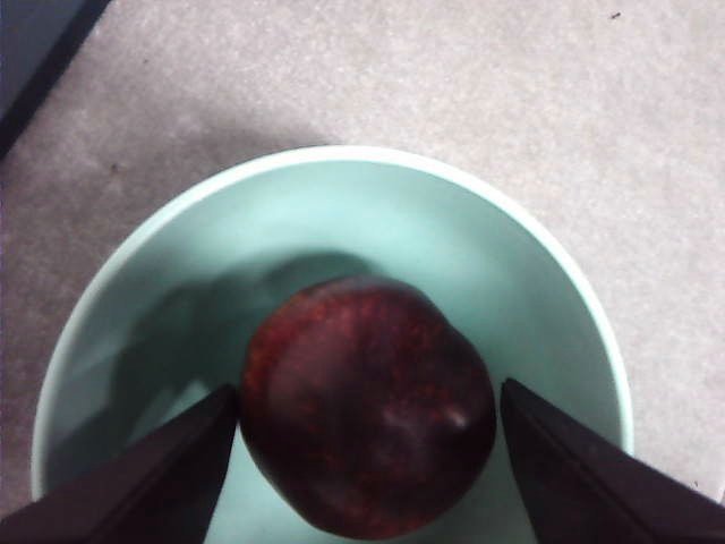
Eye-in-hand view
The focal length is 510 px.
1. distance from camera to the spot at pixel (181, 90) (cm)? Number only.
16.2
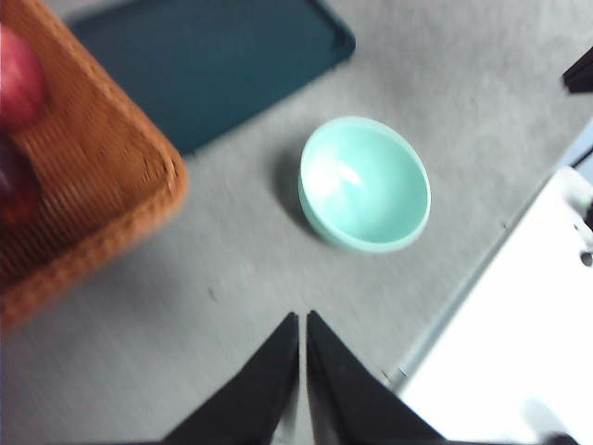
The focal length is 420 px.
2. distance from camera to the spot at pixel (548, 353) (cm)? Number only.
41.0
